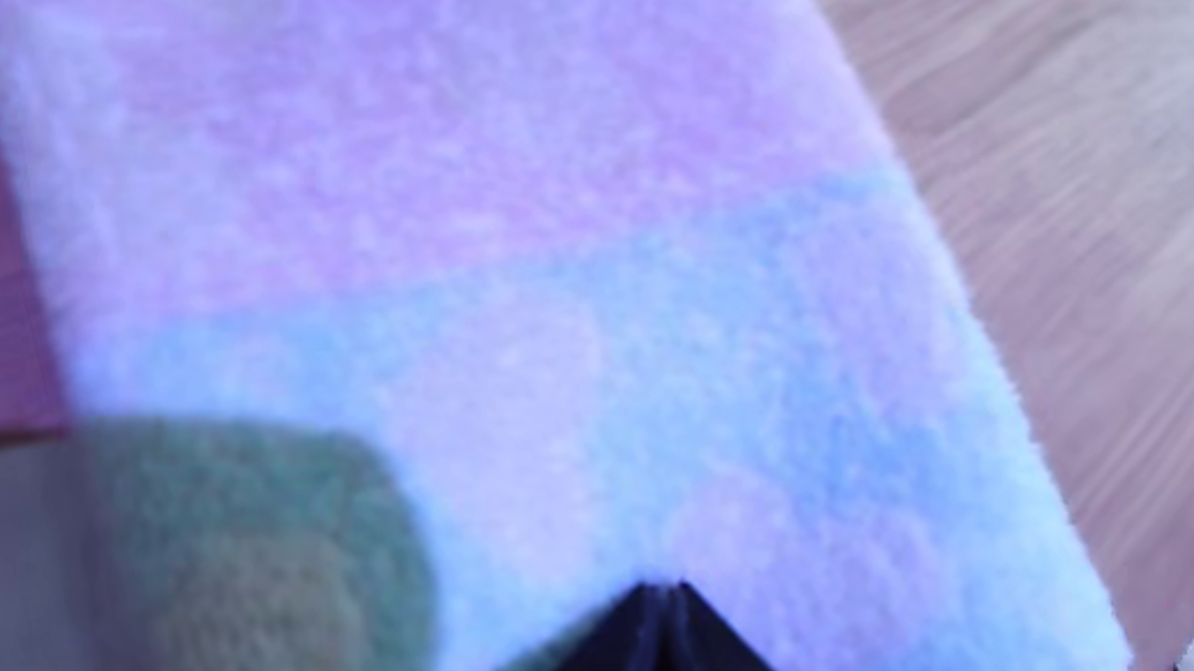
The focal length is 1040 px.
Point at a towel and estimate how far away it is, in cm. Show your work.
Location: (501, 280)
Edge pixels: (70, 395), (911, 185)
Apparent span = √((911 − 70)² + (395 − 185)²) = 867 px
True span ≈ 12.6 cm
Depth = focal length × true span ÷ apparent span = 1040 × 12.6 ÷ 867 = 15.1 cm
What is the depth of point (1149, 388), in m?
0.192
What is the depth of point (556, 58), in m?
0.159
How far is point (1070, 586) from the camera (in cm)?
15.6
